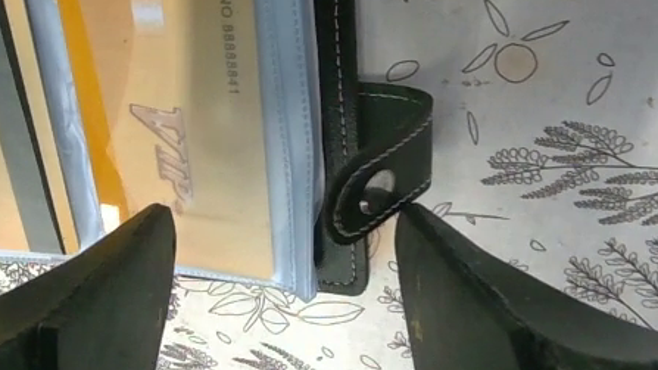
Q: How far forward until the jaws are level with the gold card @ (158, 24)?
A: 39 millimetres.
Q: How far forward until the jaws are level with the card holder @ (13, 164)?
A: 33 millimetres.
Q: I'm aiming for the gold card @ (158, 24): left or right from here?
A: Left.
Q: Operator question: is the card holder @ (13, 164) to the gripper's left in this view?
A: Yep.
